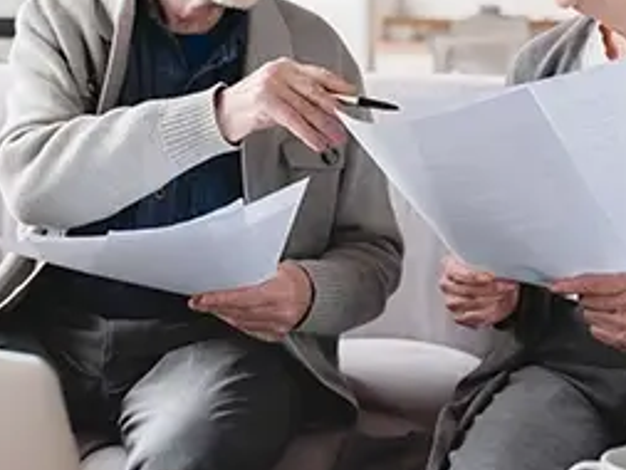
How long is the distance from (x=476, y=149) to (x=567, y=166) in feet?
0.23

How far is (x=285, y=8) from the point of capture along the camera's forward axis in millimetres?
1786

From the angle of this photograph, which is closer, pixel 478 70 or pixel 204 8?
pixel 204 8

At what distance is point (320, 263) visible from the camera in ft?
5.37

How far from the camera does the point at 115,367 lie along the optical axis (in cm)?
168

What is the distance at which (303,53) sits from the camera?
5.74 feet

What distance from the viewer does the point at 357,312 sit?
166 cm

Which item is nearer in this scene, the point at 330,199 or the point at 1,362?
the point at 1,362

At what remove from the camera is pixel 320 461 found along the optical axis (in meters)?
1.62

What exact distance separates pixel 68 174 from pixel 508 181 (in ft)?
1.81

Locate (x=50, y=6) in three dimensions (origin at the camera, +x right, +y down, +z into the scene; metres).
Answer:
(-0.29, -0.26, 1.74)

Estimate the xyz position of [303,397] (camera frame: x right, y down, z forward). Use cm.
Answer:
(-1, 18, 170)

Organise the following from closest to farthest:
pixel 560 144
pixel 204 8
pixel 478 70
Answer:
pixel 560 144 → pixel 204 8 → pixel 478 70

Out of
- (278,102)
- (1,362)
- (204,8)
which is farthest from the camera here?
(204,8)

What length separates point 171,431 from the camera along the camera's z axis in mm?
1540

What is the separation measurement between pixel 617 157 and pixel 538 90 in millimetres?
82

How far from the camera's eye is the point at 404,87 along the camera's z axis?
216 cm

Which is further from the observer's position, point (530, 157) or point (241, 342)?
point (241, 342)

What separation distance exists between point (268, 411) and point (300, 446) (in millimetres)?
68

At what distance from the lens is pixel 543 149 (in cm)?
118

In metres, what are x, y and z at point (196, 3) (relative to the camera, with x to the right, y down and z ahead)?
(-0.13, -0.25, 1.70)

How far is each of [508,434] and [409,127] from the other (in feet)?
1.23

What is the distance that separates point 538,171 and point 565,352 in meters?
0.37
